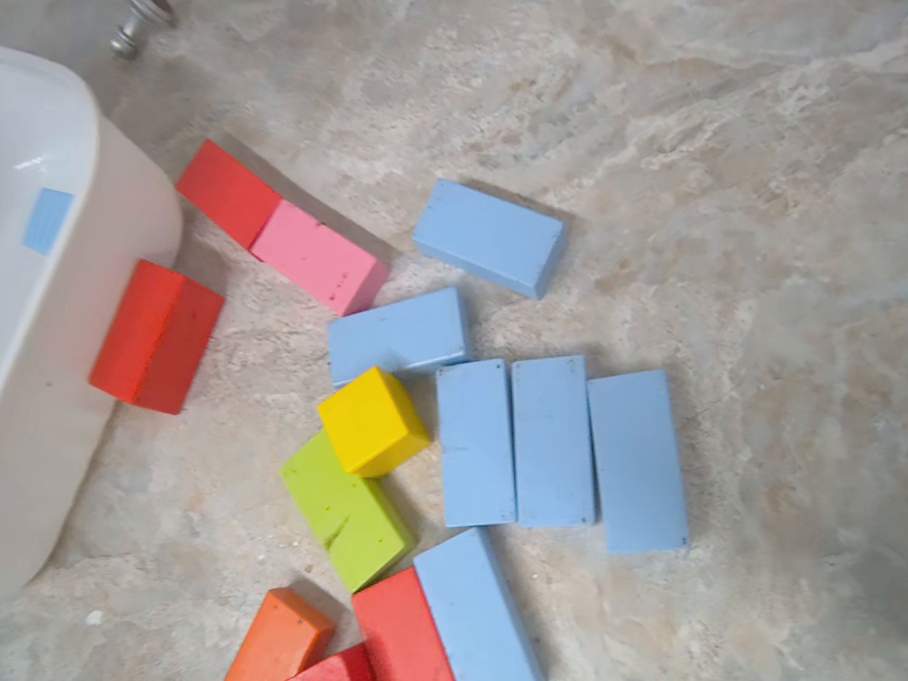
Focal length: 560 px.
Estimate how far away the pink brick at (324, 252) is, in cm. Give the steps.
Actual size ~ 2.8 cm
Edge pixels: (302, 287), (338, 233)
Size in pixels = sqrt((338 - 302)**2 + (287 - 233)**2) = 65 px
Depth = focal length * actual size / size in pixels = 560 * 2.8 / 65 = 24.1 cm
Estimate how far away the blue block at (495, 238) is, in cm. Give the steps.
Actual size ~ 6.3 cm
Edge pixels: (425, 210), (557, 263)
Size in pixels = sqrt((557 - 425)**2 + (263 - 210)**2) = 142 px
Depth = focal length * actual size / size in pixels = 560 * 6.3 / 142 = 24.8 cm
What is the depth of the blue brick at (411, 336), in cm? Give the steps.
Actual size ~ 6.2 cm
Edge pixels: (330, 359), (465, 322)
Size in pixels = sqrt((465 - 330)**2 + (359 - 322)**2) = 140 px
Depth = focal length * actual size / size in pixels = 560 * 6.2 / 140 = 24.8 cm
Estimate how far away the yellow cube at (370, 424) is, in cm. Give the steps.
Actual size ~ 3.5 cm
Edge pixels: (332, 445), (411, 403)
Size in pixels = sqrt((411 - 332)**2 + (445 - 403)**2) = 89 px
Depth = focal length * actual size / size in pixels = 560 * 3.5 / 89 = 22.0 cm
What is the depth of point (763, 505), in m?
0.207
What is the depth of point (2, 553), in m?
0.256
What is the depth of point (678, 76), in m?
0.245
